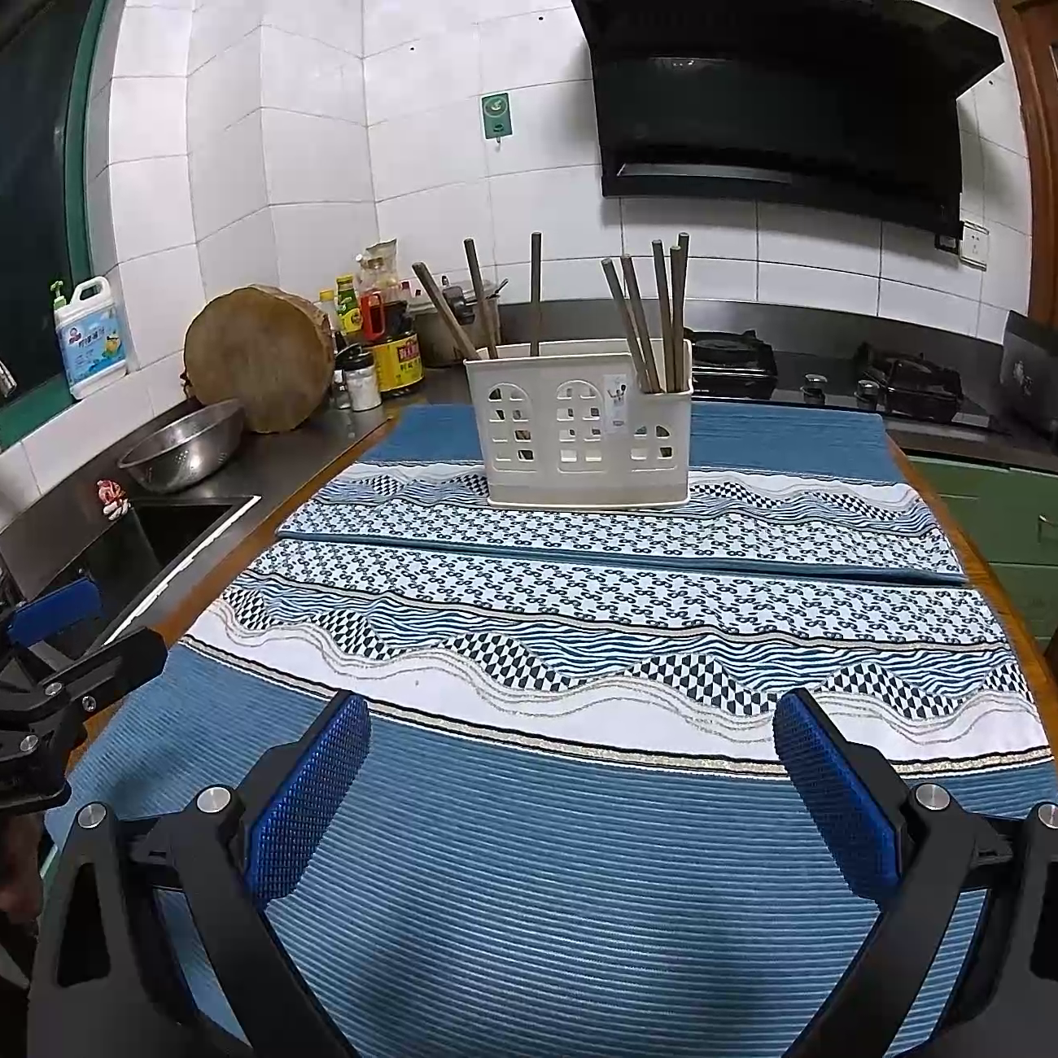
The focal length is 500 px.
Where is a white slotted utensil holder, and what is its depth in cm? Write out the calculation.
Pixel: (571, 431)
Edges: (478, 428), (689, 421)
Size in the image = √((689 - 478)² + (428 - 421)²) = 211 px
True size ≈ 18.7 cm
Distance = focal length × true size / size in the image = 500 × 18.7 / 211 = 44.3 cm
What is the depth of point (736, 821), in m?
0.213
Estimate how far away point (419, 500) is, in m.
0.501
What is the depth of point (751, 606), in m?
0.337
